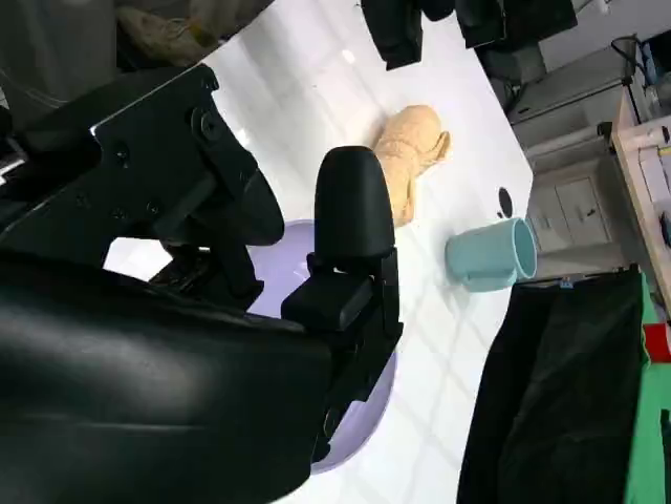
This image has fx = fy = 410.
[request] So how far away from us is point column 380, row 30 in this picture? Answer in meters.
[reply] 0.286m.
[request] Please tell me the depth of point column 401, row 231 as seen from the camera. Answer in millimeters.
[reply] 506mm.
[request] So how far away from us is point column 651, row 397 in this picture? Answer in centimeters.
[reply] 78.7cm.
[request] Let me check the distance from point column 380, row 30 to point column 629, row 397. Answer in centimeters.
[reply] 78.3cm.
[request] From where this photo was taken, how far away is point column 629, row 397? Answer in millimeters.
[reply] 726mm.
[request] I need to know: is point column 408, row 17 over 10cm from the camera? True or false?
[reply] True.
